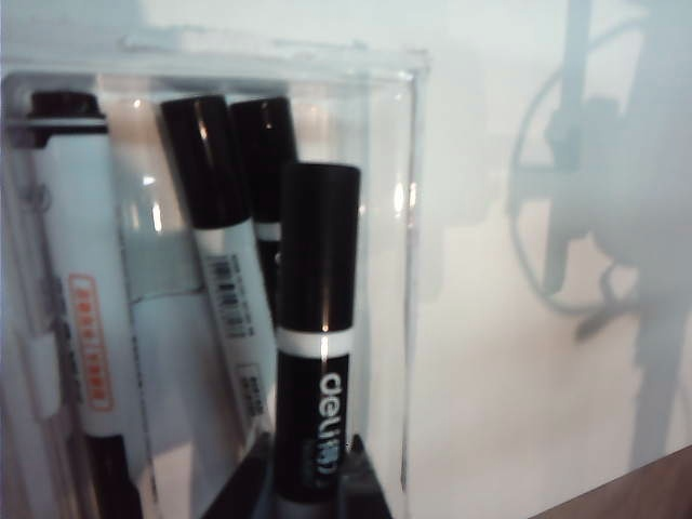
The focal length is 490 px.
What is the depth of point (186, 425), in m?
0.143
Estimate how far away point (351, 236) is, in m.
0.086
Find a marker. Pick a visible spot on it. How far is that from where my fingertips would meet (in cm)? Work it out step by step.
Where the fingertips would meet: at (307, 457), depth ≈ 9.5 cm
Marker: at (318, 191), depth ≈ 8.1 cm
Forward = object depth − fingertip depth = 8.1 − 9.5 = -1.4 cm
Right of the fingertips ≈ 0.3 cm
Down from the fingertips ≈ -4.9 cm
Straight-line distance = √(forward² + right² + down²) = √((-1.4)² + 0.3² + (-4.9)²) = 5.1 cm
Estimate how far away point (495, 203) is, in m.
0.199
